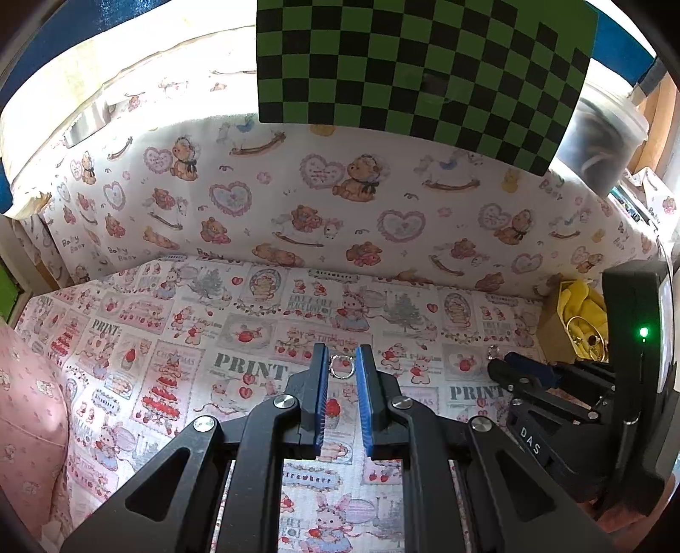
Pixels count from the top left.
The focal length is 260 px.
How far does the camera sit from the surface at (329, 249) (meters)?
0.213
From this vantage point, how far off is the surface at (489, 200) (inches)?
6.2
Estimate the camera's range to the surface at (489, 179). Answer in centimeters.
14.5
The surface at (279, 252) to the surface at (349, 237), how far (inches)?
2.5
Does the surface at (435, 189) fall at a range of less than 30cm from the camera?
yes
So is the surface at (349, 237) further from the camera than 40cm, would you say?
no
